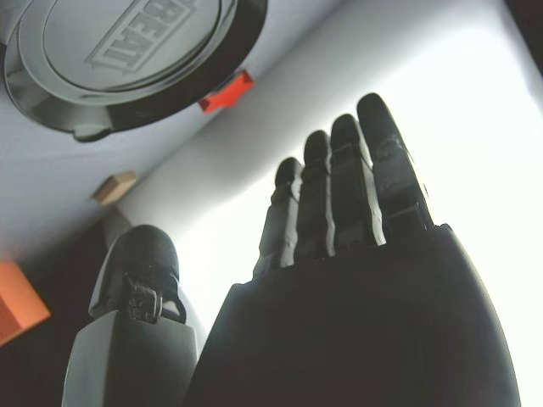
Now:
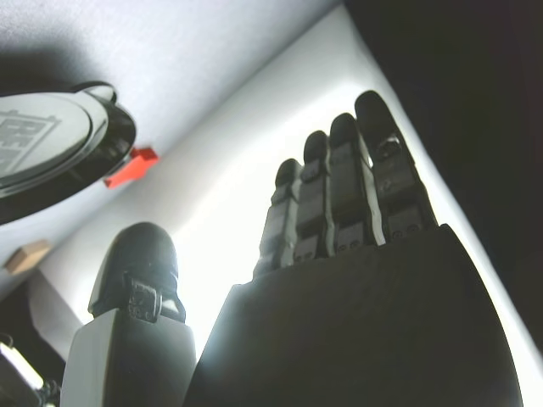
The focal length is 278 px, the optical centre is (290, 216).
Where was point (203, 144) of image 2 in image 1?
[293, 72]
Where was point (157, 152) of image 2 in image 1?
[252, 75]
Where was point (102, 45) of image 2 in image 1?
out of view
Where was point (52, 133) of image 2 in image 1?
[184, 24]
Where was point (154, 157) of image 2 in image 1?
[250, 81]
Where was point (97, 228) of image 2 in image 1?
[178, 165]
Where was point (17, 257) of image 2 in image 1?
[108, 186]
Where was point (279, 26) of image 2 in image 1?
out of view
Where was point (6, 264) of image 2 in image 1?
[95, 194]
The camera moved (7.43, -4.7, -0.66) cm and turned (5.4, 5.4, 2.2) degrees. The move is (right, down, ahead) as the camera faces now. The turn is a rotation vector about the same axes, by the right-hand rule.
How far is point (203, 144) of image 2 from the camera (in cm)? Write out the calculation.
Same point in image 1: (293, 72)
Lens distortion: small
With the camera's turn undone = (293, 72) rotated by (-5.4, -5.4, -2.2) degrees = (262, 104)
Shift in x = 262 - 203 = 59 px
Pixels from centre = 262 - 290 = -28 px
Depth = (focal length * move right - pixels from centre * move ahead) / shift = (278 * 7.43 - (-28) * (-0.66)) / 59 = (2065.54 - 18.48) / 59 = 2047.06 / 59 = 34.7 cm
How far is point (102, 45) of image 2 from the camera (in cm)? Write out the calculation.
Same point in image 1: out of view, so can't triangulate
Depth by eye: about 15.6 cm
